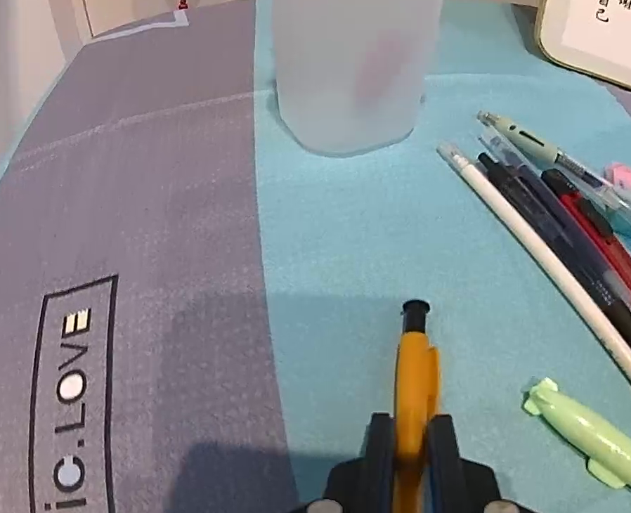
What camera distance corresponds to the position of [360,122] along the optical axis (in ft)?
0.62

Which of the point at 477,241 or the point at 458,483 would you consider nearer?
the point at 458,483

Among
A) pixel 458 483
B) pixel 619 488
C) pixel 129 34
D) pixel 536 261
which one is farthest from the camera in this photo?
pixel 129 34

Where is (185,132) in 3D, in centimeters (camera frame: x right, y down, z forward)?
(-7.2, -6.8, 22.1)

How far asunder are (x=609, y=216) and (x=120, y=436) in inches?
8.95

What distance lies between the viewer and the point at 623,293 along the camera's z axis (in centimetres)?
14.3

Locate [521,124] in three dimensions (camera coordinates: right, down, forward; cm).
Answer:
(11.3, -8.0, 22.0)

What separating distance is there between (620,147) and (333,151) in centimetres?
17.7

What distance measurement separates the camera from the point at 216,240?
0.17 m

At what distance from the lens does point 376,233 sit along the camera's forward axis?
0.17m

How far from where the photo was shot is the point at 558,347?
13.6cm

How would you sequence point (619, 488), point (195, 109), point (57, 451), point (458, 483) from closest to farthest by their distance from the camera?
point (458, 483), point (619, 488), point (57, 451), point (195, 109)

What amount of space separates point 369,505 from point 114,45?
1.280ft

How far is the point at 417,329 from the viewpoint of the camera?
5.45 inches

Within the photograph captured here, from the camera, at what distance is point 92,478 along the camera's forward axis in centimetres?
11.7

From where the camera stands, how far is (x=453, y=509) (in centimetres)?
6.9

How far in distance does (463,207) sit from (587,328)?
0.07 m

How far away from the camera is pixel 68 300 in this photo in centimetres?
16.0

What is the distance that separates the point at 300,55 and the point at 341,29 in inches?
0.88

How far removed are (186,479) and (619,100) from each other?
0.35 metres

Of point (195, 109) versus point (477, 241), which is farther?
point (195, 109)

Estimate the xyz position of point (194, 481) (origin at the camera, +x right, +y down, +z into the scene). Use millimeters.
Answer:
(-41, 66, 116)

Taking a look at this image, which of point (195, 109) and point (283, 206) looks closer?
point (283, 206)
